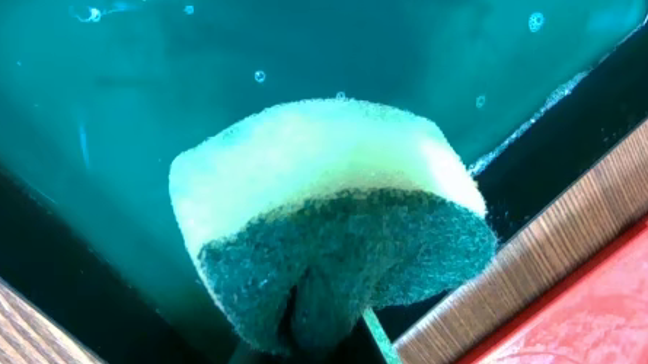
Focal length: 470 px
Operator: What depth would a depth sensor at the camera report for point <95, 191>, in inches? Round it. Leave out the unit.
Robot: 6
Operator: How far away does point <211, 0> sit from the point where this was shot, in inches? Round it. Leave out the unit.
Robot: 6
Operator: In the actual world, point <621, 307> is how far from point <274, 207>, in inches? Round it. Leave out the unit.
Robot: 11
